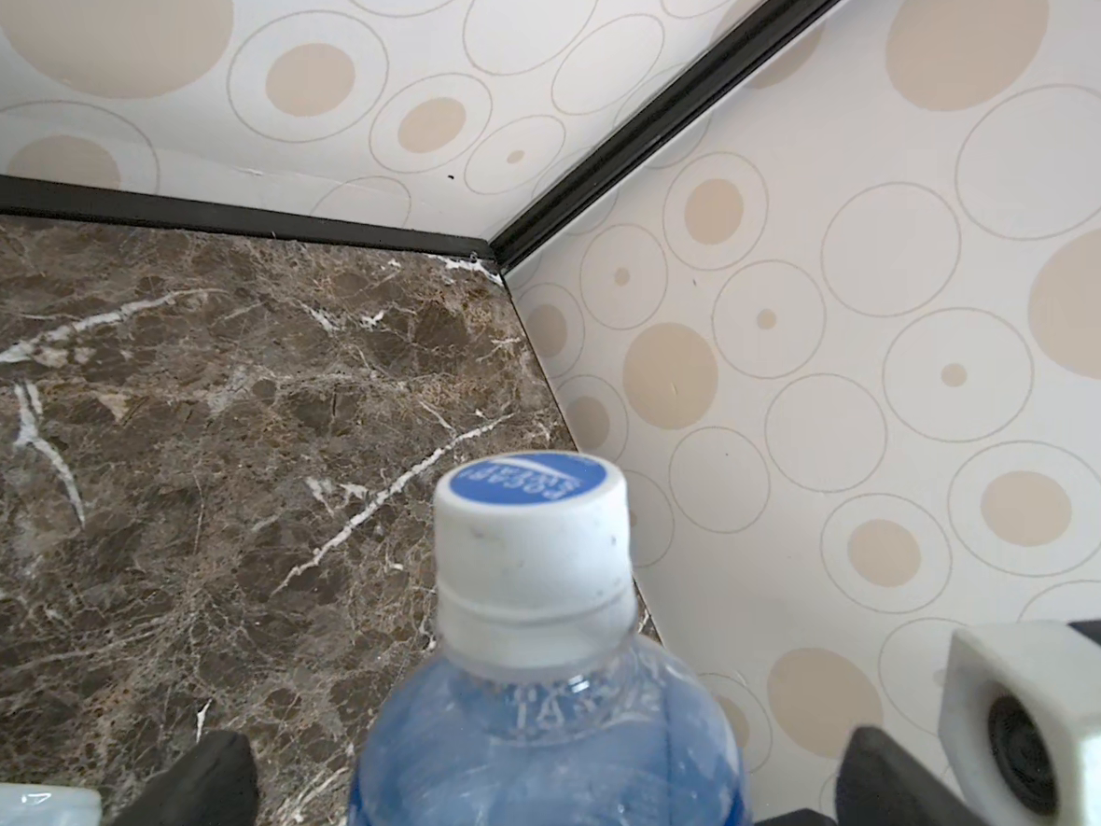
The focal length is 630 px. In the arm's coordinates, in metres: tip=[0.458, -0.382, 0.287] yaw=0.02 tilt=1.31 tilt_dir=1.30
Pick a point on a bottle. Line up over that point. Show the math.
Bottle: at (551, 824)
Spot straight below the gripper: (541, 764)
Error right in the image ≈ -0.008 m
Error up in the image ≈ -0.010 m
Image right, in the arm's axes = (cos(yaw), sin(yaw)) = (cos(0.02), sin(0.02)) = (1.000, 0.020)
Image up, in the arm's axes = (-sin(yaw), cos(yaw)) = (-0.020, 1.000)
Move = error right × image right + error up × image up = -0.008 × (1.000, 0.020) + (-0.010) × (-0.020, 1.000) = (-0.008, -0.010) m
New position = tip + move = (0.458, -0.382) + (-0.008, -0.010) = (0.450, -0.392) m
Distance to move = √((-0.008)² + (-0.010)²) = 0.013 m
Lined up before the move (within 0.02 m)? 0.013 < 0.02, so yes
